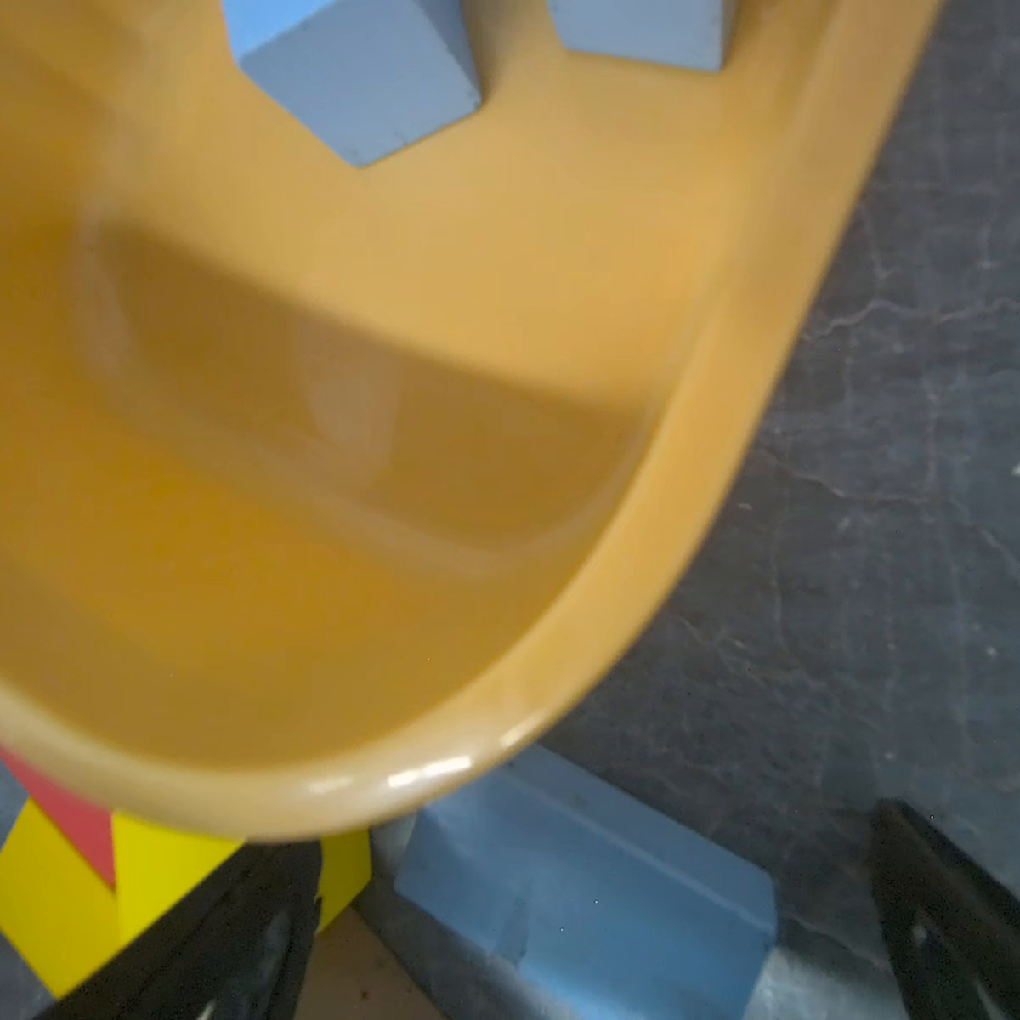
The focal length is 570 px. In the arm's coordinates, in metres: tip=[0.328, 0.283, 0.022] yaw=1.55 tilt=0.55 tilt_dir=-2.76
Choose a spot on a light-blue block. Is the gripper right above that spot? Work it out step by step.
Light-blue block: pixel (365, 65)
Going straight down, the gripper lands at: (596, 832)
Offset right in the picture ≈ -0.038 m
Offset up in the picture ≈ 0.119 m
Picture right, in the arm's axes = (cos(yaw), sin(yaw)) = (cos(1.55), sin(1.55)) = (0.021, 1.000)
Picture up, in the arm's axes = (-sin(yaw), cos(yaw)) = (-1.000, 0.021)
Move = offset right × picture right + offset up × picture up = -0.038 × (0.021, 1.000) + 0.119 × (-1.000, 0.021) = (-0.120, -0.036) m
Target = tip + move = (0.328, 0.283) + (-0.120, -0.036) = (0.208, 0.247) m
Length of the move = √((-0.120)² + (-0.036)²) = 0.125 m
Lined up (within 0.02 m)? 0.125 ≥ 0.02, so no
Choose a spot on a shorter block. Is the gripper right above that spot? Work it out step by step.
Shorter block: pixel (676, 33)
Going straight down, the gripper lands at: (596, 832)
Offset right in the picture ≈ 0.012 m
Offset up in the picture ≈ 0.122 m
Picture right, in the arm's axes = (cos(yaw), sin(yaw)) = (cos(1.55), sin(1.55)) = (0.021, 1.000)
Picture up, in the arm's axes = (-sin(yaw), cos(yaw)) = (-1.000, 0.021)
Move = offset right × picture right + offset up × picture up = 0.012 × (0.021, 1.000) + 0.122 × (-1.000, 0.021) = (-0.122, 0.015) m
Target = tip + move = (0.328, 0.283) + (-0.122, 0.015) = (0.206, 0.298) m
Length of the move = √((-0.122)² + 0.015²) = 0.123 m
Lined up (within 0.02 m)? 0.123 ≥ 0.02, so no
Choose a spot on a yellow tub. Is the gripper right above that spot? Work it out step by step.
Yellow tub: pixel (268, 444)
Going straight down, the gripper lands at: (596, 832)
Offset right in the picture ≈ -0.073 m
Offset up in the picture ≈ 0.063 m
Picture right, in the arm's axes = (cos(yaw), sin(yaw)) = (cos(1.55), sin(1.55)) = (0.021, 1.000)
Picture up, in the arm's axes = (-sin(yaw), cos(yaw)) = (-1.000, 0.021)
Move = offset right × picture right + offset up × picture up = -0.073 × (0.021, 1.000) + 0.063 × (-1.000, 0.021) = (-0.065, -0.072) m
Target = tip + move = (0.328, 0.283) + (-0.065, -0.072) = (0.263, 0.211) m
Length of the move = √((-0.065)² + (-0.072)²) = 0.097 m
Lined up (within 0.02 m)? 0.097 ≥ 0.02, so no
